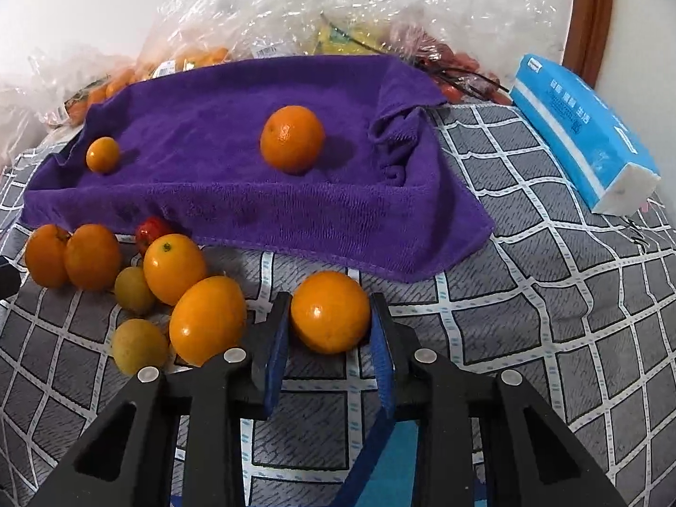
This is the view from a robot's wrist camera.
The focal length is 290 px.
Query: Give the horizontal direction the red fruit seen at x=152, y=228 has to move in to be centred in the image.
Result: right
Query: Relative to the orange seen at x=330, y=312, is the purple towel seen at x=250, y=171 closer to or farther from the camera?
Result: farther
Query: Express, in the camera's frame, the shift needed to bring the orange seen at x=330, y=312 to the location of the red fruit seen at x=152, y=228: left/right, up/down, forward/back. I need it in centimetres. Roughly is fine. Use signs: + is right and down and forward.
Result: [-10, -3, 4]
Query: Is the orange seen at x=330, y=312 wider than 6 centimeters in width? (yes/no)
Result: no
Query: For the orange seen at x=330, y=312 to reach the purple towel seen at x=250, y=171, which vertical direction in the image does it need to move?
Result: up
